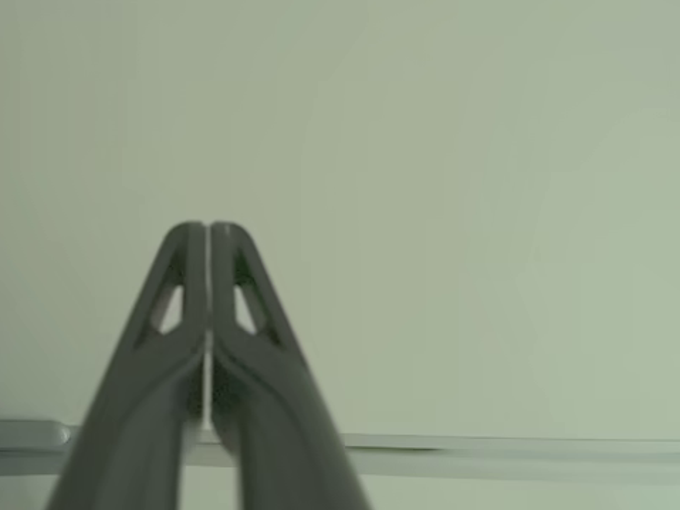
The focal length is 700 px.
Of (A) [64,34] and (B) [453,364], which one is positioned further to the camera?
(B) [453,364]

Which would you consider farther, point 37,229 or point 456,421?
point 456,421

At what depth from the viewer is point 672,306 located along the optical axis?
75.9 cm

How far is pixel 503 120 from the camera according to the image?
2.042 ft

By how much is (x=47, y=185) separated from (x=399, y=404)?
0.479m

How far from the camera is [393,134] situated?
630 millimetres

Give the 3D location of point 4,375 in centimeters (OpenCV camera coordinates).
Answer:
(-40.4, 15.1, 78.9)

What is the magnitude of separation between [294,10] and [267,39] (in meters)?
0.032

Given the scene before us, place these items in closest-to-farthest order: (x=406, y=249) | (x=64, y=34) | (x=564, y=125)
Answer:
(x=64, y=34) < (x=564, y=125) < (x=406, y=249)

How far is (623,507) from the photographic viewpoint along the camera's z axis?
94.8 centimetres

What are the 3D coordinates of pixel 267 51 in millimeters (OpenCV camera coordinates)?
(-59, -172, 573)

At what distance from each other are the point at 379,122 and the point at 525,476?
0.510m

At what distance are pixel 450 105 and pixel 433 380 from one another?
1.128 feet

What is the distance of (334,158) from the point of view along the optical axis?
643 mm

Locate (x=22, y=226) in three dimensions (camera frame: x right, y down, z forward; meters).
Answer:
(-0.323, -0.028, 0.660)

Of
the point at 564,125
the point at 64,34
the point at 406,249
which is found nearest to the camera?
the point at 64,34

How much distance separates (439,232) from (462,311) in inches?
4.25

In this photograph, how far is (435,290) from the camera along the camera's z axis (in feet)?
2.448

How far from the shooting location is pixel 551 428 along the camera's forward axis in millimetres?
886

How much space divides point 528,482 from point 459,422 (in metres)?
0.122

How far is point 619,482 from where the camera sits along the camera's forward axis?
914 millimetres

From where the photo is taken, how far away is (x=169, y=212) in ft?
2.173
